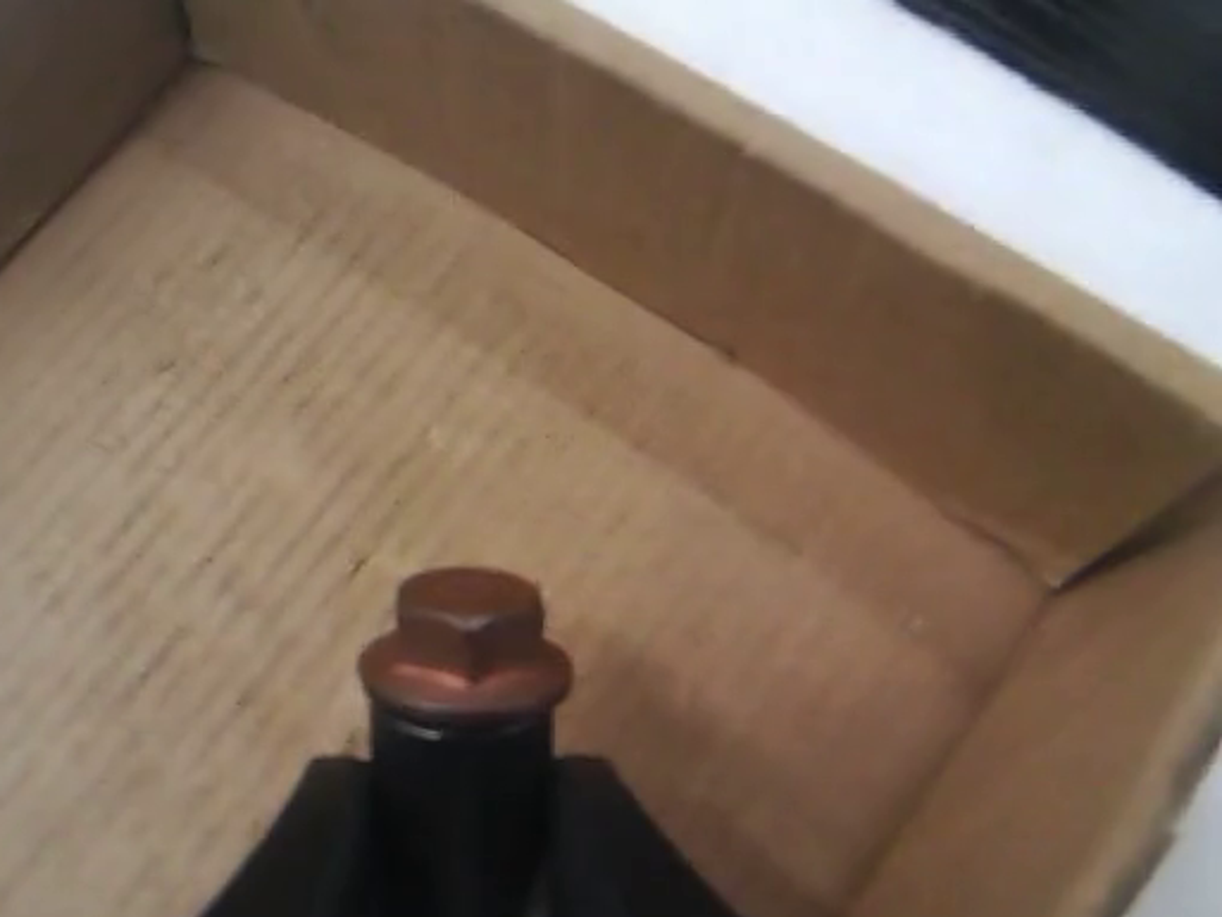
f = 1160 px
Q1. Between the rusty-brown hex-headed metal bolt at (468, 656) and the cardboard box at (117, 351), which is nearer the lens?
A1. rusty-brown hex-headed metal bolt

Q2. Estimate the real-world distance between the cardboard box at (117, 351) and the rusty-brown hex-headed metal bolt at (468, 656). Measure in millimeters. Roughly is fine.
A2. 95

